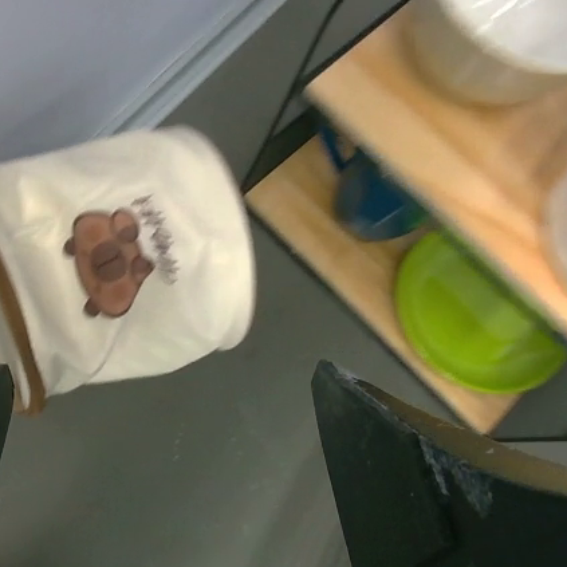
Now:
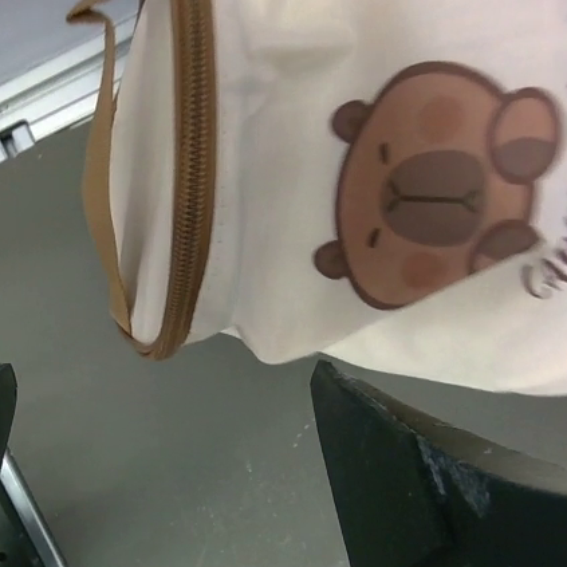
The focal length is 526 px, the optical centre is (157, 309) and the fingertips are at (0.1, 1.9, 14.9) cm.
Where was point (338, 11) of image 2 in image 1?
[45, 208]
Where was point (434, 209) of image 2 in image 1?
[110, 265]
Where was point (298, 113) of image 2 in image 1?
[48, 256]
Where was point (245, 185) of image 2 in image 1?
[37, 300]
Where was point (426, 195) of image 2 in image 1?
[104, 261]
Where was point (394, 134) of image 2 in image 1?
[84, 245]
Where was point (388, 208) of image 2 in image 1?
[96, 273]
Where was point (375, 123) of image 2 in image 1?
[77, 244]
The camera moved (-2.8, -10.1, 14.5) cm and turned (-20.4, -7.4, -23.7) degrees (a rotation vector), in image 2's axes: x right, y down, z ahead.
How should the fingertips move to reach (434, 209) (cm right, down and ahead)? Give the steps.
In image 1: (110, 265)
Lens distortion: small
With the camera's turn undone = (110, 265) rotated by (20.4, 7.4, 23.7) degrees = (241, 65)
Parallax in x = 241 - 434 = -193 px
Pixels from centre = 241 - 157 = 84 px
Depth = (focal length · move right - pixels from centre · move ahead) / parallax = (526 · (-2.8) - 84 · 14.5) / (-193) = (-1472.8 - 1218) / (-193) = -2690.8 / (-193) = 13.9 cm
Right of the camera = (x - centre x) · depth / focal length = (434 - 157) · 13.9 / 526 = 7.3 cm
Down from the camera = (y - centre y) · depth / focal length = (209 - 309) · 13.9 / 526 = -2.6 cm
Offset = (right, down, depth) - fingertips = (7.3, -2.6, 13.9) - (0.1, 1.9, 14.9) = (7.2, -4.5, -1.0) cm
Would closing now pinch that exact spot? no
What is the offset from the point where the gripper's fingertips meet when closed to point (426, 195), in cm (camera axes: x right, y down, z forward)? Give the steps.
In image 1: (104, 261)
Lens distortion: small
With the camera's turn undone = (104, 261) rotated by (20.4, 7.4, 23.7) degrees = (237, 57)
Parallax in x = 237 - 426 = -189 px
Pixels from centre = 237 - 157 = 80 px
Depth = (focal length · move right - pixels from centre · move ahead) / parallax = (526 · (-2.8) - 80 · 14.5) / (-189) = (-1472.8 - 1160) / (-189) = -2632.8 / (-189) = 13.9 cm
Right of the camera = (x - centre x) · depth / focal length = (426 - 157) · 13.9 / 526 = 7.1 cm
Down from the camera = (y - centre y) · depth / focal length = (195 - 309) · 13.9 / 526 = -3.0 cm
Offset = (right, down, depth) - fingertips = (7.1, -3.0, 13.9) - (0.1, 1.9, 14.9) = (7.0, -4.9, -1.0) cm
Would closing now pinch that exact spot? no
